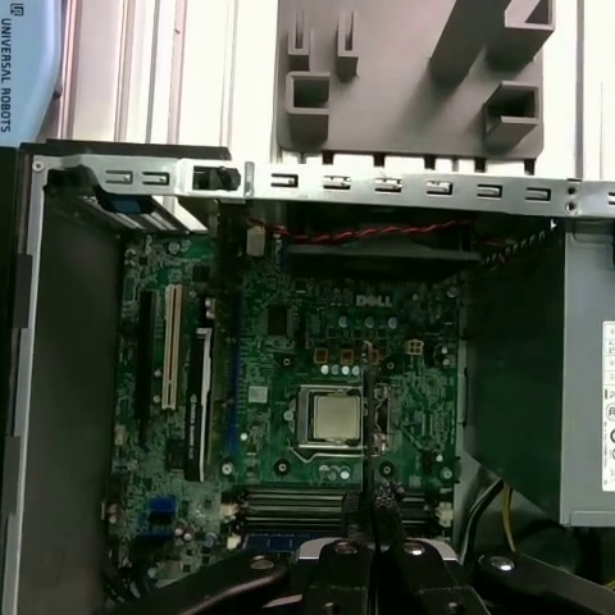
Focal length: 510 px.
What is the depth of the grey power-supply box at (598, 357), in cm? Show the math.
Real size ~ 13.8 cm
Edges: (596, 526), (601, 226)
Size in pixels = sqrt((601 - 596)**2 + (526 - 226)**2) = 300 px
Depth = focal length * real size / size in pixels = 510 * 13.8 / 300 = 23.5 cm
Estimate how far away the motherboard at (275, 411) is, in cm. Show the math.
Real size ~ 24.3 cm
Edges: (116, 404), (455, 420)
Size in pixels = sqrt((455 - 116)**2 + (420 - 404)**2) = 339 px
Depth = focal length * real size / size in pixels = 510 * 24.3 / 339 = 36.6 cm
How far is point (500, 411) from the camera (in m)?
0.31
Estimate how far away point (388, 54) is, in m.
0.39
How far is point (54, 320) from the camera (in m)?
0.27
